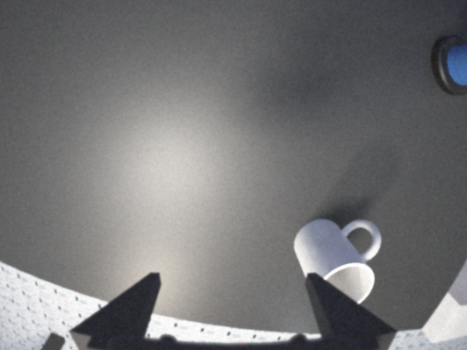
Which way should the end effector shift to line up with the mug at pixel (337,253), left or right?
Right, no doubt.
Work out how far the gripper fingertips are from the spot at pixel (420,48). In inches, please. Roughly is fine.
It's 15 inches.
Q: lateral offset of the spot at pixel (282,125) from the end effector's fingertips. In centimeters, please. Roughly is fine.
Roughly 6 centimeters right.
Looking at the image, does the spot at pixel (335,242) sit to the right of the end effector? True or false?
True
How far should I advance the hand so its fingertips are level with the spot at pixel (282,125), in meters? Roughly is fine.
0.22 meters forward.
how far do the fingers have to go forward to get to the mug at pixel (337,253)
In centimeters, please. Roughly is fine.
14 centimeters from the fingertips.
